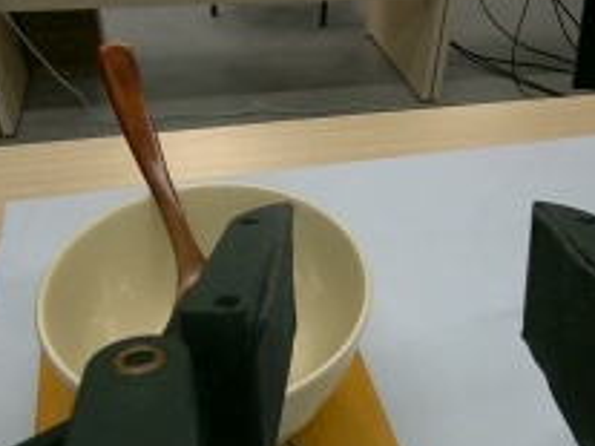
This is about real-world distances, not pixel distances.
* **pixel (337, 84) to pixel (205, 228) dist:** 1.75 meters
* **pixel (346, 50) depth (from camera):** 2.19 meters
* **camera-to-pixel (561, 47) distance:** 2.21 meters
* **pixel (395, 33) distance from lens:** 2.05 meters
